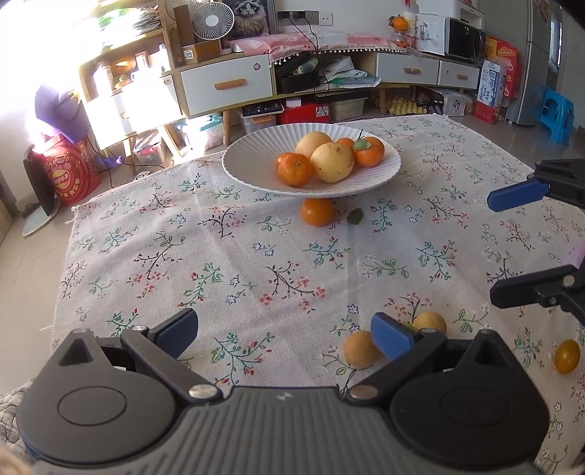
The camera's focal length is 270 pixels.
<question>please estimate depth for the spot at column 121, row 134
(Unit: centimeters)</question>
<answer>It's roughly 90.1 cm from the lens.</answer>
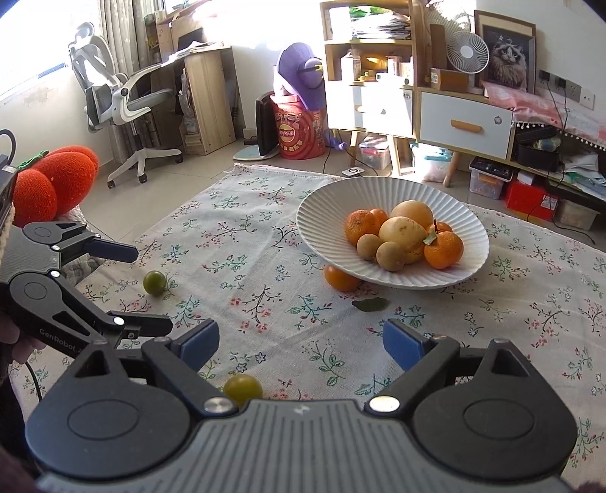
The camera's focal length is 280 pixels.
<question>please estimate depth for the spot at column 385, row 131
(Unit: centimeters)</question>
<answer>It's roughly 104.4 cm from the lens.</answer>
